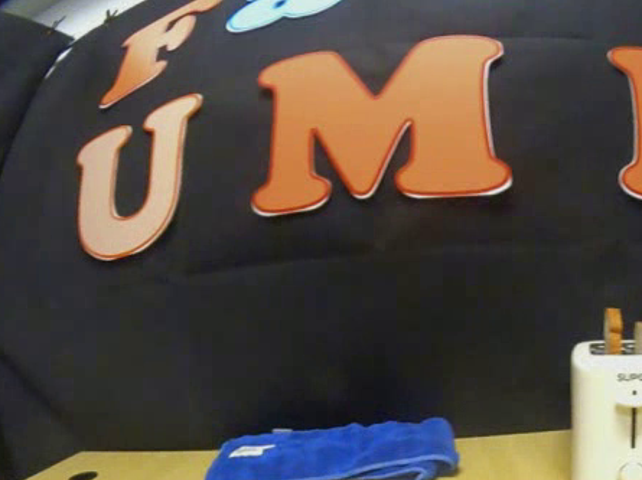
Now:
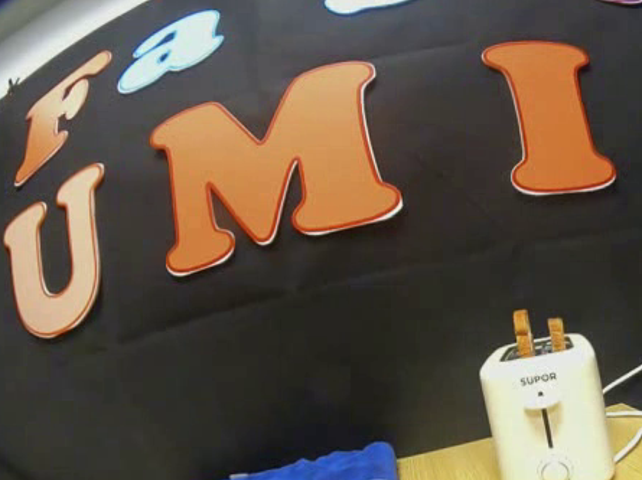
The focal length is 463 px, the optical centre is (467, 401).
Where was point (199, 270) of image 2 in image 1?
[287, 213]
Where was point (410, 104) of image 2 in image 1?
[531, 88]
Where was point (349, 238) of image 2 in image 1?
[449, 207]
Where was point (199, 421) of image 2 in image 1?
[252, 370]
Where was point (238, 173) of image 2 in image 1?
[347, 124]
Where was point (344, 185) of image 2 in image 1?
[454, 154]
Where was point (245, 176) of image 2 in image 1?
[354, 128]
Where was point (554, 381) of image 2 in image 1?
out of view
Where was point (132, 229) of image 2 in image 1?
[220, 164]
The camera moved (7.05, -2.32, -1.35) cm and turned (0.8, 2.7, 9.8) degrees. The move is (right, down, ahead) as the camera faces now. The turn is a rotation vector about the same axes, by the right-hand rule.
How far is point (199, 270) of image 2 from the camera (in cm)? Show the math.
Same point in image 1: (287, 213)
Lens distortion: too large to triangulate
Depth: about 63.5 cm
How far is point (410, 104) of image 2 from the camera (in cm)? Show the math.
Same point in image 1: (531, 88)
Lens distortion: too large to triangulate
Depth: about 59.6 cm
